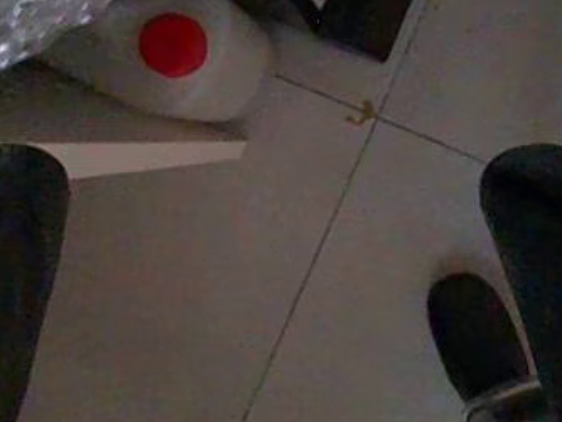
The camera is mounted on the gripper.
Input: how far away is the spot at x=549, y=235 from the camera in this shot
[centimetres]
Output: 9.0 centimeters
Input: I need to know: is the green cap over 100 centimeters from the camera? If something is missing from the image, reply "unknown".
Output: unknown
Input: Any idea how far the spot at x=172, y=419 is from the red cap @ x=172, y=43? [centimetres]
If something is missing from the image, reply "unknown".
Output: 41.2 centimeters
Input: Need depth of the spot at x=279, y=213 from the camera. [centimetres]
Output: 68.2 centimeters
